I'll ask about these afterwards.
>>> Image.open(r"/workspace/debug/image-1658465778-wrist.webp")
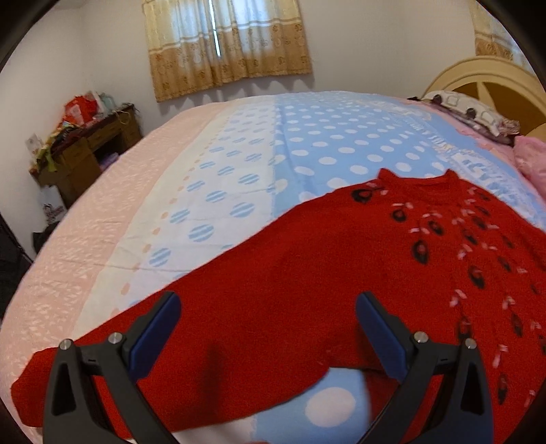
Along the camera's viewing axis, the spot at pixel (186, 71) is 1407 mm out.
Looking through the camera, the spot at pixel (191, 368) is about 122 mm away.
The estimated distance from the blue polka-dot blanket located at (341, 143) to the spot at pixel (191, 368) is 427 mm.
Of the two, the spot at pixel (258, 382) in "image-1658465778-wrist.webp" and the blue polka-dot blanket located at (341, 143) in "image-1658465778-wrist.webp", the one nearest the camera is the spot at pixel (258, 382) in "image-1658465778-wrist.webp".
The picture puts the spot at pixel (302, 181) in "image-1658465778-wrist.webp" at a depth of 282 mm.
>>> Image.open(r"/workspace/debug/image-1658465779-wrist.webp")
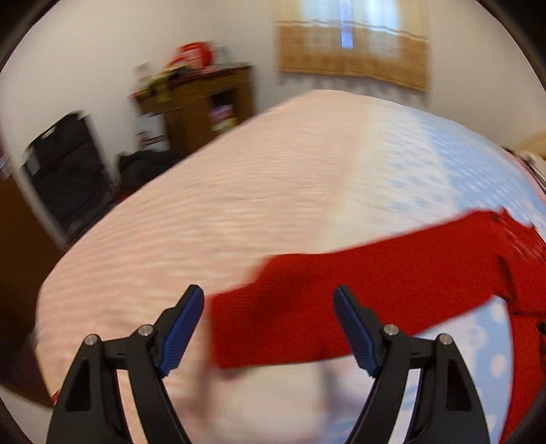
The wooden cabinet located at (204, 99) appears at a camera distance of 1360 mm.
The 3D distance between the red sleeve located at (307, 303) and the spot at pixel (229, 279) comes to 80 mm.
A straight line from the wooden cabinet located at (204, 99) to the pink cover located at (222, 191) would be 1509 mm long.
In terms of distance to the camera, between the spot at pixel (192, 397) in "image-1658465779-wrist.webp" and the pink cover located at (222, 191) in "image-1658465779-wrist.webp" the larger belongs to the pink cover located at (222, 191) in "image-1658465779-wrist.webp".
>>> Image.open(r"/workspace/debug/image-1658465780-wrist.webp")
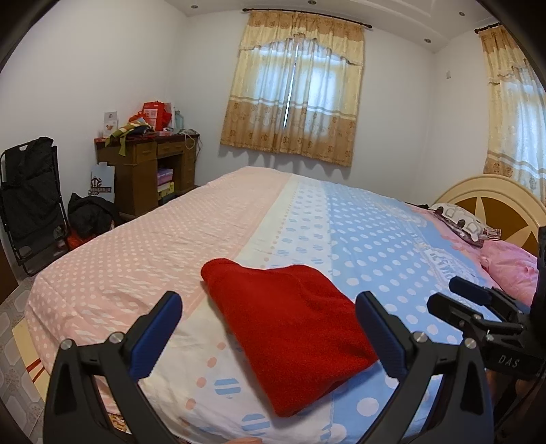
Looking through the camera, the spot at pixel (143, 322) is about 75 mm away.
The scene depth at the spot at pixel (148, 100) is 1823 mm.
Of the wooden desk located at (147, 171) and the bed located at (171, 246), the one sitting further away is the wooden desk.
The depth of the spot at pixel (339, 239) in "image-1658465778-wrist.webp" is 191 mm.
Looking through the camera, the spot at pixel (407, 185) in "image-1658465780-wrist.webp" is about 2053 mm away.
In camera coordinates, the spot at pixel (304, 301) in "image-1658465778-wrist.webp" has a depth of 151 mm.
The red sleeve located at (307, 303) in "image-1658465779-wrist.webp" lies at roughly 172 mm from the camera.
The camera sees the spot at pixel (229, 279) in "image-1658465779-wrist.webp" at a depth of 201 mm.
